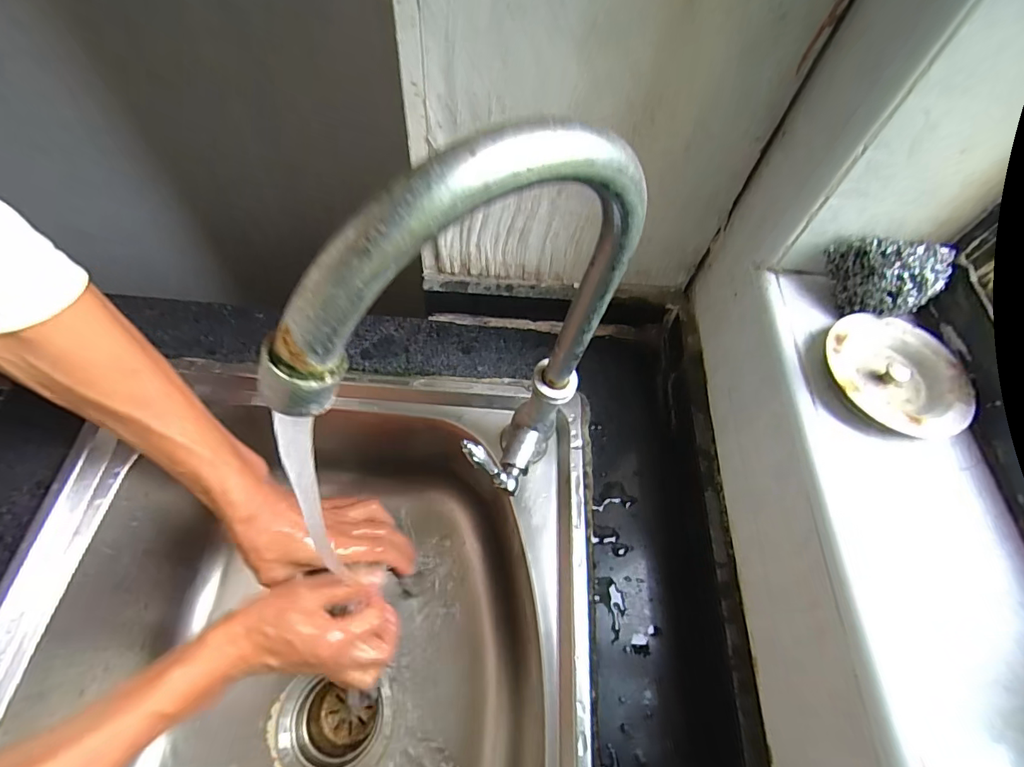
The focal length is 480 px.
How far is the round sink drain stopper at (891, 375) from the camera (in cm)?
28.8
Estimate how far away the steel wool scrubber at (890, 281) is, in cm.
30.1
